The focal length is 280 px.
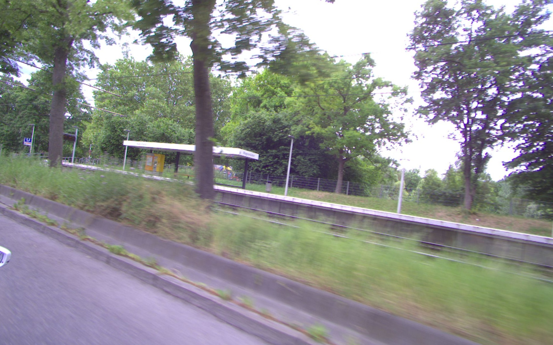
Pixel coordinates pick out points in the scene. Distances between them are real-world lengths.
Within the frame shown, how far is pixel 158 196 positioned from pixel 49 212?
248 cm

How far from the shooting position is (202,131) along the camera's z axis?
646 centimetres

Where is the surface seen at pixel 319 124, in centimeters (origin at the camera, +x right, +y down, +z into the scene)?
(355, -454, 2404)

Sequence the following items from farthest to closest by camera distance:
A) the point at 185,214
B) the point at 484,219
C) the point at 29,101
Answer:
the point at 29,101 > the point at 484,219 > the point at 185,214

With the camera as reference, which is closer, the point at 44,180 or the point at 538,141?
the point at 44,180

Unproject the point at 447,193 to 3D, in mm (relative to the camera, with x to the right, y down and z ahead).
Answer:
(11448, 874, 19183)

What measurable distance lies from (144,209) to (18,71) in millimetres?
15751

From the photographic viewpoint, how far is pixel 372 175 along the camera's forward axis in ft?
106

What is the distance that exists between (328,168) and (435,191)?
36.0ft

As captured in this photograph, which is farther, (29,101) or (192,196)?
(29,101)

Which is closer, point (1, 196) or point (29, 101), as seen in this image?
point (1, 196)

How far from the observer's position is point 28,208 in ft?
19.8

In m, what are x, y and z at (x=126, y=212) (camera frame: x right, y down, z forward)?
(-2.68, 0.56, 5.03)

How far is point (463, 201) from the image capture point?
19.2 metres

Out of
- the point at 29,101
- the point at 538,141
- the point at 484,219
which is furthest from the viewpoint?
the point at 29,101

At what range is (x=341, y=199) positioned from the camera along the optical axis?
818 inches

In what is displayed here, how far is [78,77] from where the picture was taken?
1227 cm

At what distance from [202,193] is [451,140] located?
652 inches

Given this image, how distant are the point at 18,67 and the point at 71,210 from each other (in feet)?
47.1

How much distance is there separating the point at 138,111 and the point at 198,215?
39594 millimetres

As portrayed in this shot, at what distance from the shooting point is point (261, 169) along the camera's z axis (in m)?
26.4

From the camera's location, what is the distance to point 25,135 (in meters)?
45.0

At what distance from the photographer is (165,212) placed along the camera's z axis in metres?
4.55
